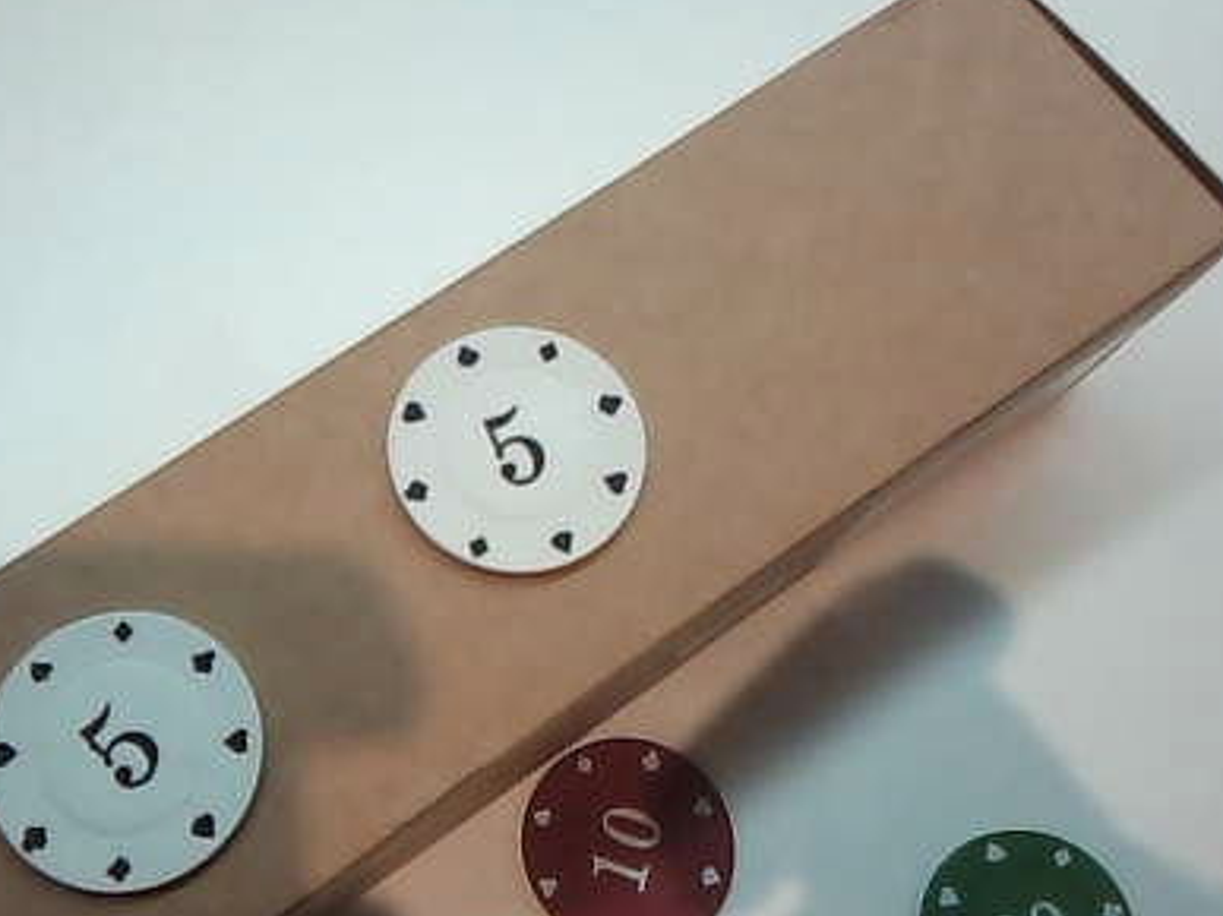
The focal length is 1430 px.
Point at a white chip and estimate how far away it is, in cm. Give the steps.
Pixel: (127, 724)
Edges: (123, 614), (123, 892)
Size in the image = 892 - 614 = 278 px
Real size ≈ 3.8 cm
Distance = focal length × real size / size in the image = 1430 × 3.8 / 278 = 19.5 cm
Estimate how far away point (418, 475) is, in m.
0.210
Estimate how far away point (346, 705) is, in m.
0.203
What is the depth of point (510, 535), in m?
0.208
